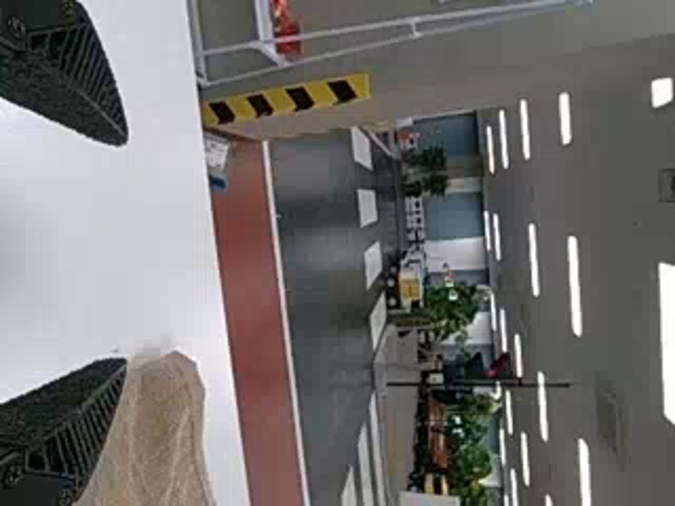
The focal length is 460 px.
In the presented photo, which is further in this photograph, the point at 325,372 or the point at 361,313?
the point at 361,313

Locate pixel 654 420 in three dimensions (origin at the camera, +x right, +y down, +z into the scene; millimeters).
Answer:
(2708, 1438, 4094)

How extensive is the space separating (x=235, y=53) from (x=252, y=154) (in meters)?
0.86

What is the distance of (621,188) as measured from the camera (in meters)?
4.38

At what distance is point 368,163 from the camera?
8032 mm

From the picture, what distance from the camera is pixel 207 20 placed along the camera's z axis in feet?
6.55

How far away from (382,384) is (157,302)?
22.429 feet

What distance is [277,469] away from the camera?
9.124ft

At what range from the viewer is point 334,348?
14.908 ft

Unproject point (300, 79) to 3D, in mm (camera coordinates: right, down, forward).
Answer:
(-162, -750, 1953)

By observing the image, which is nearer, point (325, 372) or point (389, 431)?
point (325, 372)

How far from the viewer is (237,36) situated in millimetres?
1963

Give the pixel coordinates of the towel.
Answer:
(163, 433)

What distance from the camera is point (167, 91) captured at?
0.40 m

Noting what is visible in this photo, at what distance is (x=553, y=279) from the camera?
23.435ft

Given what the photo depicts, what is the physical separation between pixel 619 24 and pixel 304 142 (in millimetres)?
2716

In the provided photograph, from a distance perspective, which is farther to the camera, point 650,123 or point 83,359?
point 650,123

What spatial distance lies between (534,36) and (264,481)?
8.344 feet
